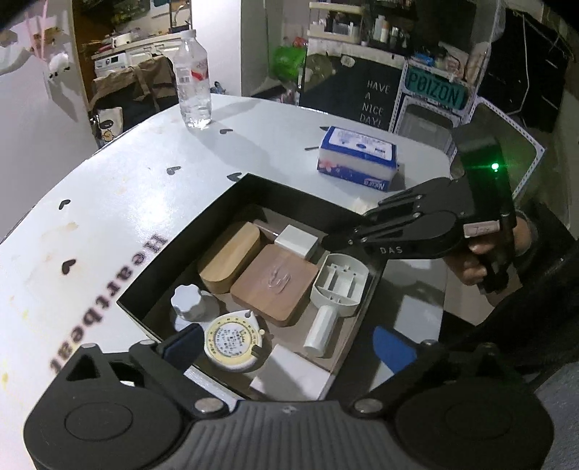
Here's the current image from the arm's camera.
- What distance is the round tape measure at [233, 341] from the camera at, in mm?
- 224 mm
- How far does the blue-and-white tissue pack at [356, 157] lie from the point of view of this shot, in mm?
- 367 mm
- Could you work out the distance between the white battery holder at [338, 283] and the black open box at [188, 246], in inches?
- 6.0 in
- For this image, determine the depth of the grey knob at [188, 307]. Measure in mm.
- 221 mm
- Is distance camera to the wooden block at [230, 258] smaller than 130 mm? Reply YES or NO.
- NO
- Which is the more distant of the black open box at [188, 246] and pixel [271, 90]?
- pixel [271, 90]
